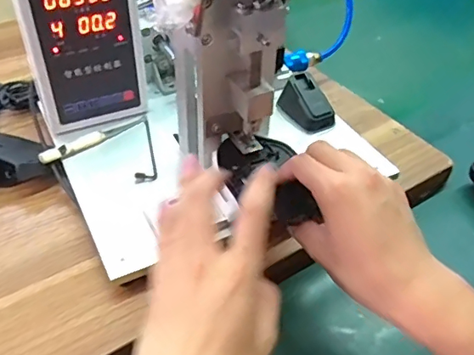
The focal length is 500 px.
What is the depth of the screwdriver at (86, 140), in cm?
51.9
